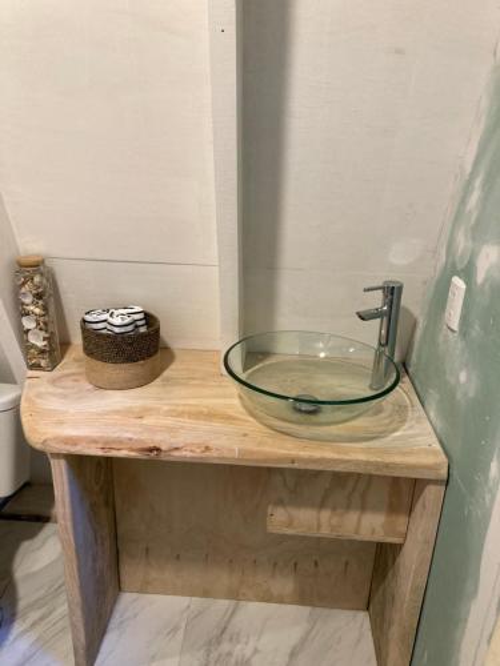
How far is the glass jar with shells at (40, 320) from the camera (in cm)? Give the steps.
Edges: (31, 255), (45, 371)
Actual size ≈ 29.2 cm
Size in pixels = √((45 − 31)² + (371 − 255)²) = 117 px
Focal length ≈ 510 px
Depth = focal length × actual size / size in pixels = 510 × 29.2 / 117 = 127.3 cm
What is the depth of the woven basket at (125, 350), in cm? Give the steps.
Edges: (82, 350), (160, 350)
Actual size ≈ 18.7 cm
Size in pixels = 160 − 82 = 78 px
Depth = focal length × actual size / size in pixels = 510 × 18.7 / 78 = 122.3 cm
